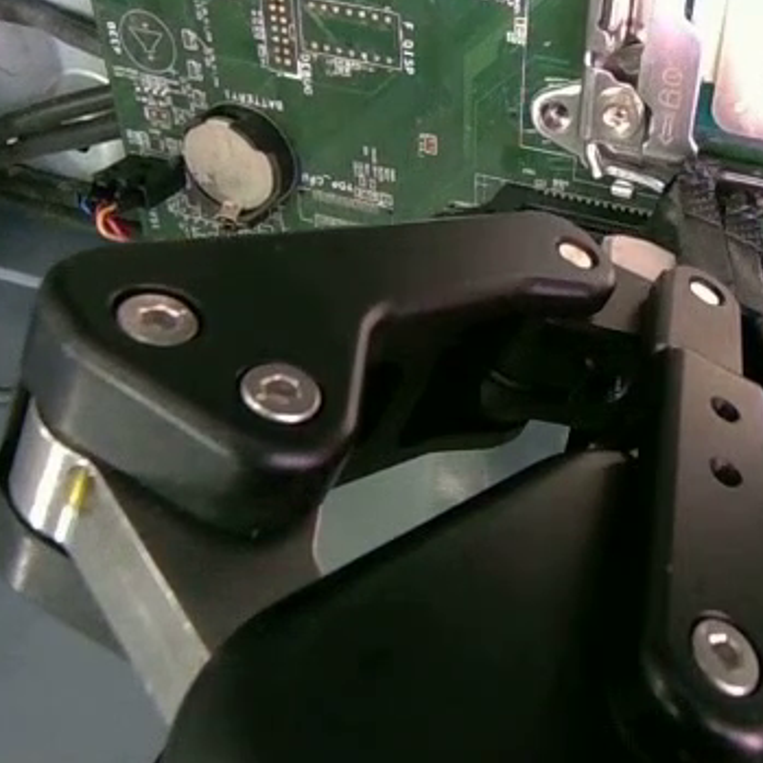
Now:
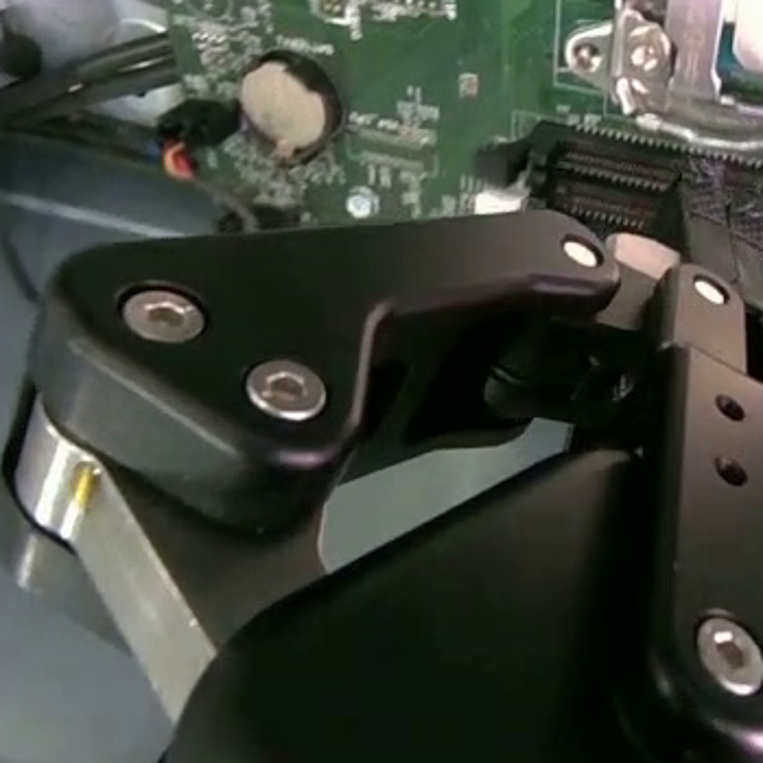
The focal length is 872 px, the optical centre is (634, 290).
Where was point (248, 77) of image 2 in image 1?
[190, 133]
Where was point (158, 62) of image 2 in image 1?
[101, 115]
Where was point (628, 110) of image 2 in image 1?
[599, 175]
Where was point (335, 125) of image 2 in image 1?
[285, 186]
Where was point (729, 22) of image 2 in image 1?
[707, 83]
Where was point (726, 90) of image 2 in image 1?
[705, 156]
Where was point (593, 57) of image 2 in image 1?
[561, 118]
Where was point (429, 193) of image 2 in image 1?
hidden
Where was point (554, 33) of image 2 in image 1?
[519, 92]
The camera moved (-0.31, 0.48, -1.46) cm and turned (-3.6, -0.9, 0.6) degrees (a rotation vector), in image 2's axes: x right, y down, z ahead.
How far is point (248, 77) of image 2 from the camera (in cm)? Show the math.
Same point in image 1: (190, 133)
Lens distortion: small
Without the rotation = (190, 133) rotated by (3.6, 0.9, -0.6) degrees = (199, 82)
Parallax in x = 199 - 248 = -49 px
Pixels from centre = 199 - 634 = -435 px
Depth = (focal length * move right - pixels from centre * move ahead) / parallax = (872 * (-0.31) - (-435) * (-1.46)) / (-49) = (-270.32 - 635.1) / (-49) = -905.42 / (-49) = 18.5 cm
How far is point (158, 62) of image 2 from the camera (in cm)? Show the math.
Same point in image 1: (101, 115)
Lens distortion: too large to triangulate
Depth by eye ≈ 20.8 cm
